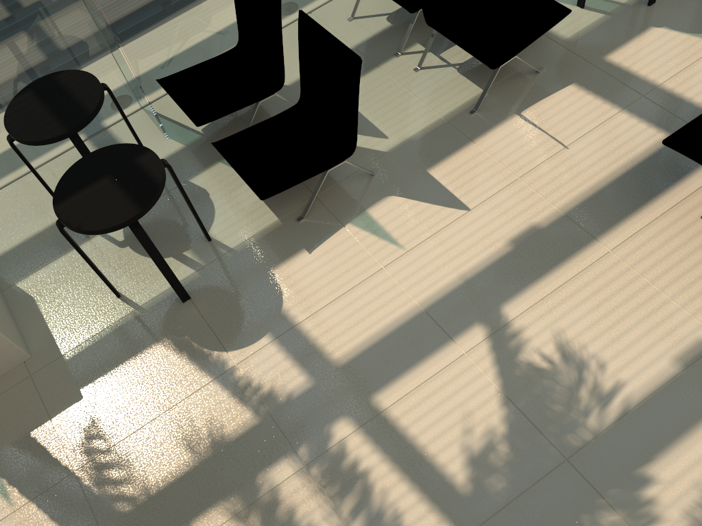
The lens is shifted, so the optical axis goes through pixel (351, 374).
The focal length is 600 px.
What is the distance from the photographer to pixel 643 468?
305cm

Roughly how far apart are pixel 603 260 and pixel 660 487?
4.67ft

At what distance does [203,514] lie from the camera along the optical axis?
3297mm

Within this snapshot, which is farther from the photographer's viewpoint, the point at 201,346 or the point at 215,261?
the point at 215,261

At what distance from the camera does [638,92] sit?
4230 mm

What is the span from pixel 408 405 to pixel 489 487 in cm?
63

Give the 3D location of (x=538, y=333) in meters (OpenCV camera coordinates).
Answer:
(1.09, -0.24, 3.49)

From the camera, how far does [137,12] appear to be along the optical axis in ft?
14.6

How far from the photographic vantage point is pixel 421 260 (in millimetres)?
3851

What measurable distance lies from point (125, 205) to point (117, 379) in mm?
1086

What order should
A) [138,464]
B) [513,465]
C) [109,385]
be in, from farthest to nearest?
1. [109,385]
2. [138,464]
3. [513,465]

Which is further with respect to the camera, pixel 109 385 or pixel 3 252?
pixel 3 252

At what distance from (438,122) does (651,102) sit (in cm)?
147

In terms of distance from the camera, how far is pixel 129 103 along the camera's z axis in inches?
193

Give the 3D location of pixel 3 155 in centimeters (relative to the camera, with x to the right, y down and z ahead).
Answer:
(-270, -170, 464)

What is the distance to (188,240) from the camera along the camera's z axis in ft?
13.9

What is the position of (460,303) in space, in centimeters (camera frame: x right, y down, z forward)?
(67, -43, 366)

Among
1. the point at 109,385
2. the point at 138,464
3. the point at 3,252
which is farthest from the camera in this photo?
the point at 3,252

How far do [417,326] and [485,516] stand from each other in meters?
1.21

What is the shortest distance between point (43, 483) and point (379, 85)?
3.73 metres

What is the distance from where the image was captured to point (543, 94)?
4.37m

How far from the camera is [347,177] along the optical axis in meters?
4.29

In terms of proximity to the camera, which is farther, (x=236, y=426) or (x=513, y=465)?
(x=236, y=426)
